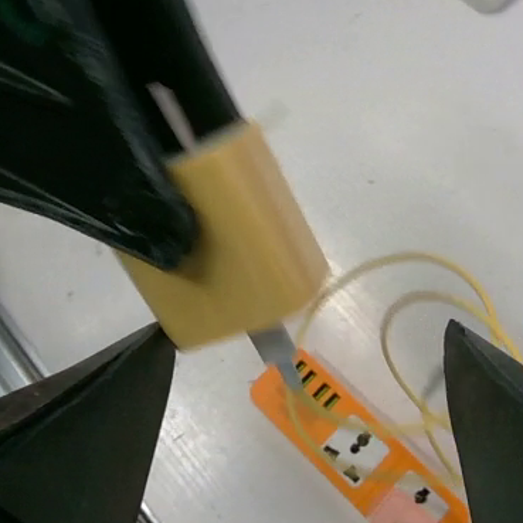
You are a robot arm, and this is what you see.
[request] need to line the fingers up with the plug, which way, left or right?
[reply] Left
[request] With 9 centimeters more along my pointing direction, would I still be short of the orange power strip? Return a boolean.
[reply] False
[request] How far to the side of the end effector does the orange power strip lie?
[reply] 2.4 centimeters to the right
